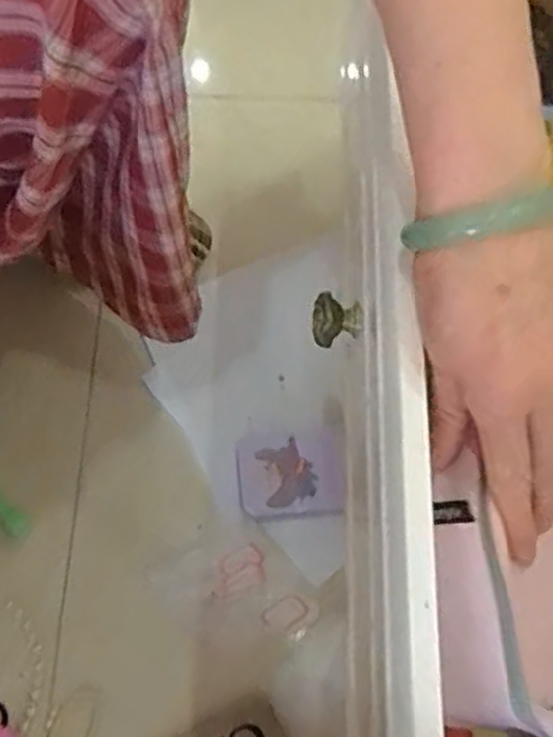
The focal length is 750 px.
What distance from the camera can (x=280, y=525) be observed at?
0.584m

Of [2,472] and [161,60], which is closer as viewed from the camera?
[161,60]

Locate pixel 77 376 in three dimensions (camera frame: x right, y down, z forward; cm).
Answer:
(-17.4, 0.7, 63.7)

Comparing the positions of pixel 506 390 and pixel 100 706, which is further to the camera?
pixel 100 706

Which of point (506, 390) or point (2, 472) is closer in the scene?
point (506, 390)

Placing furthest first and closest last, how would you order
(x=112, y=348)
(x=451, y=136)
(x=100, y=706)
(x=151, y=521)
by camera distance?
(x=112, y=348) → (x=151, y=521) → (x=100, y=706) → (x=451, y=136)

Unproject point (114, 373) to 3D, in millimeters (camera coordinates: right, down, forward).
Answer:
(-142, 5, 640)

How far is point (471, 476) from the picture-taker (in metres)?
0.341

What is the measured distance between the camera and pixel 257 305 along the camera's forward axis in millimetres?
658

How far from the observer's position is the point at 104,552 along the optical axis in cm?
57.3

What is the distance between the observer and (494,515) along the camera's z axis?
0.333 metres

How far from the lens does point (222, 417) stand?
0.616 m

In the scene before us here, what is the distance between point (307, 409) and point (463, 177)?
342mm

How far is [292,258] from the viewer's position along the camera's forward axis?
2.200 feet

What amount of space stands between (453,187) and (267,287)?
36.3cm

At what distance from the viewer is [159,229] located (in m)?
0.401

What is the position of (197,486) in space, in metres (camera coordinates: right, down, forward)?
(-0.065, 0.096, 0.599)

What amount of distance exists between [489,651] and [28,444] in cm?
41.5

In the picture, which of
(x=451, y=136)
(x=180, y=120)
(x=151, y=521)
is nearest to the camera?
(x=451, y=136)

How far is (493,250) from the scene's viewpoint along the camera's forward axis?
12.03 inches

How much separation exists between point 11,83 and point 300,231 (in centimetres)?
40.8

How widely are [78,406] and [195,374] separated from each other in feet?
0.343

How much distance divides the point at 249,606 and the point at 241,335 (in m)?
0.227
